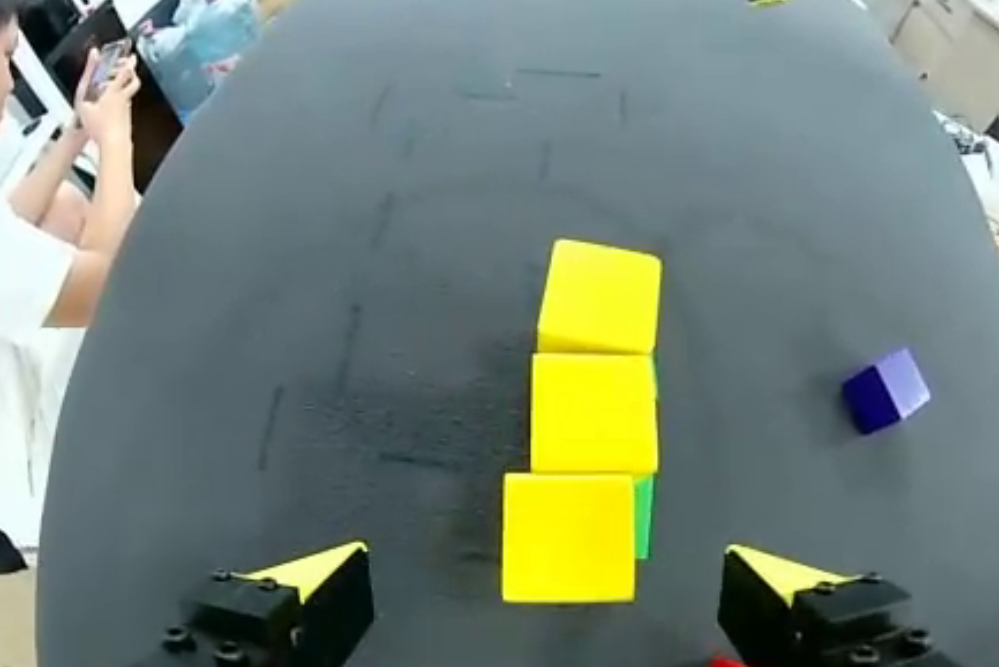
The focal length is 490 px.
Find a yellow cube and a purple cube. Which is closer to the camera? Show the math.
Yellow cube: pixel (564, 525), depth ≈ 10.8 cm
Purple cube: pixel (882, 393), depth ≈ 18.8 cm
Compare the depths: 10.8 < 18.8
Closer: yellow cube
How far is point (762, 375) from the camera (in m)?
0.219
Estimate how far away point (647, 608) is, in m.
0.182
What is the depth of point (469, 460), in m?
0.202
